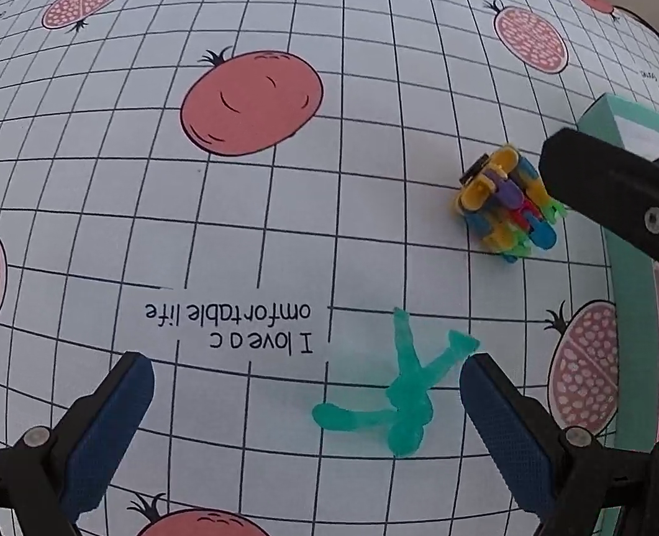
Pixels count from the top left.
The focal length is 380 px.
Input: Report the depth value at the point at (614,388).
Output: 151 millimetres
Input: Which is the more distant of the point at (38,326) and the point at (580,173)?
Output: The point at (38,326)
Input: Estimate depth: the point at (510,357).
Output: 150 millimetres
Input: How much is the distance from the point at (38,326) to the point at (313,487)?
Output: 138 millimetres
Input: How much is the distance from the point at (580,173) to the point at (278,193)?
Output: 117 millimetres
Input: Please identify which of the point at (278,193) and the point at (313,487) is nearest the camera.
Output: The point at (313,487)
Input: Say the depth of the point at (314,336).
Output: 146 millimetres
